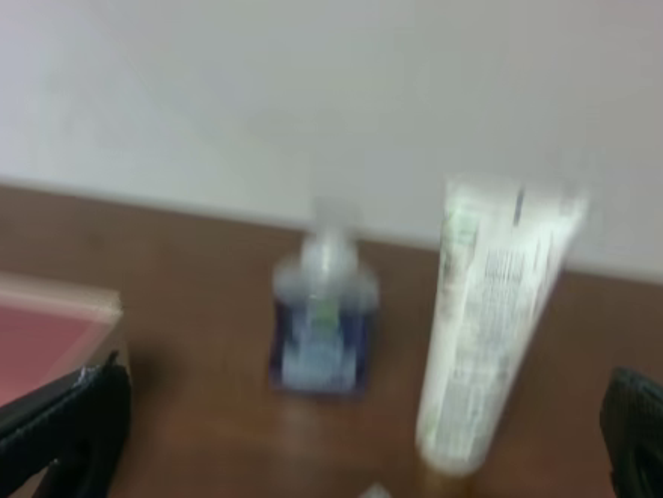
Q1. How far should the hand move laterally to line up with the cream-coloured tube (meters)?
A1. 0.077 meters right, more or less.

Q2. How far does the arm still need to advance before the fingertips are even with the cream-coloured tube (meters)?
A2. About 0.160 meters along the axis.

